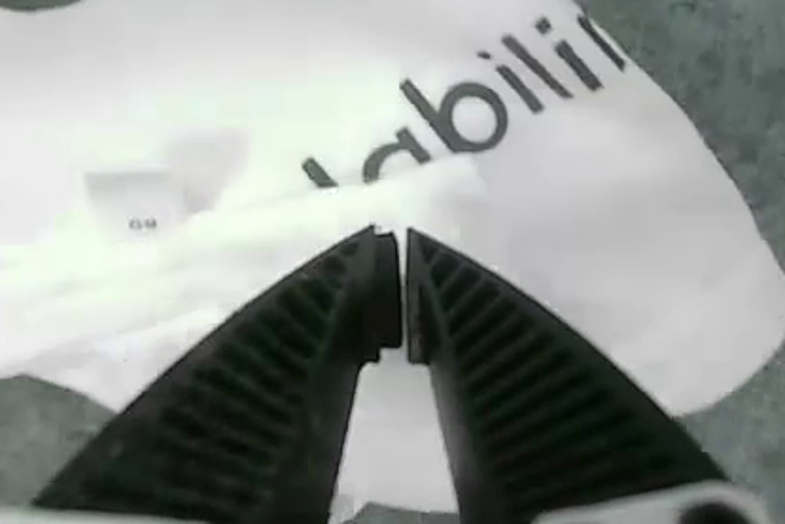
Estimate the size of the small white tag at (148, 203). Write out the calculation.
Physical size ~ 1.7 cm
Edges: (96, 206), (186, 202)
Size in pixels = sqrt((186 - 96)**2 + (206 - 202)**2) = 90 px
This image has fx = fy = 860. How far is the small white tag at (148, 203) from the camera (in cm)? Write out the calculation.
Distance from the camera = focal length * physical size / size in pixels = 860 * 1.7 / 90 = 16.2 cm
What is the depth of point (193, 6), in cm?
15.1
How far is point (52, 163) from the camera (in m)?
0.157
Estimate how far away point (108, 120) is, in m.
0.156
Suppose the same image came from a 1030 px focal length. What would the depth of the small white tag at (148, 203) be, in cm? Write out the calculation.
Distance from the camera = focal length * physical size / size in pixels = 1030 * 1.7 / 90 = 19.5 cm
